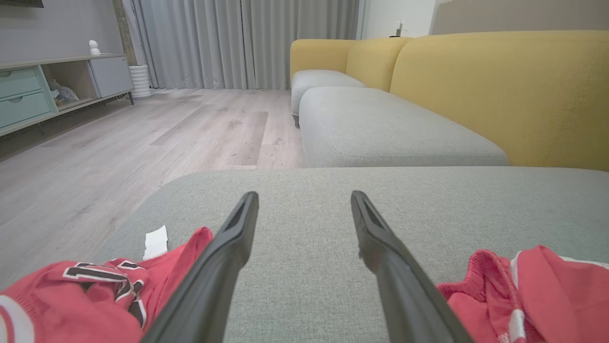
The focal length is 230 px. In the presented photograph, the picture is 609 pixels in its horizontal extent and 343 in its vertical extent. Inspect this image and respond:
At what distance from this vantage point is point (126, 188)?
1.067 meters

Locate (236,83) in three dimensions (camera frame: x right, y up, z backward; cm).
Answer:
(-102.8, 149.2, -349.9)

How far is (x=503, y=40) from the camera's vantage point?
77.2 cm

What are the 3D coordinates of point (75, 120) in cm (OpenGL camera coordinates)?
(-202.4, 54.2, -196.1)

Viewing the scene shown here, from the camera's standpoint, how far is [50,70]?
72.35 inches

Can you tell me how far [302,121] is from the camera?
131.4 centimetres

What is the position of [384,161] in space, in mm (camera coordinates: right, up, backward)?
(215, 55, -623)

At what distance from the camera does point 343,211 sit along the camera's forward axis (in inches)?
12.87

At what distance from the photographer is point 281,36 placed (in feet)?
10.706

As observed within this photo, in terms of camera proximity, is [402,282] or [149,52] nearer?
[402,282]

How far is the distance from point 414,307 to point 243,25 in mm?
3890

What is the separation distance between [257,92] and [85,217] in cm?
280.3

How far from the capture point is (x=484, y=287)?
0.191 m

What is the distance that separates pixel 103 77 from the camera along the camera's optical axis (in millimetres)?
2024

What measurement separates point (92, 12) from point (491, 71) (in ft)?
11.348

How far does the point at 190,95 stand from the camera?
117.09 inches

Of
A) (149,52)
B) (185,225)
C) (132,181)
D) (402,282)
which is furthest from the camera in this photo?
(149,52)

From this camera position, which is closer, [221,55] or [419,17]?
[419,17]

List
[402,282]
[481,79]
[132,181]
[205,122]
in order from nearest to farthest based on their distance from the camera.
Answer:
[402,282]
[481,79]
[132,181]
[205,122]

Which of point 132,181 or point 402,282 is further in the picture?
point 132,181

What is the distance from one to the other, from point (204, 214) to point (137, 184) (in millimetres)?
1024

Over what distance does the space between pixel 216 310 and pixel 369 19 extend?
11.573 feet

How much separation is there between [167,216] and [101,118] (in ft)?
7.939
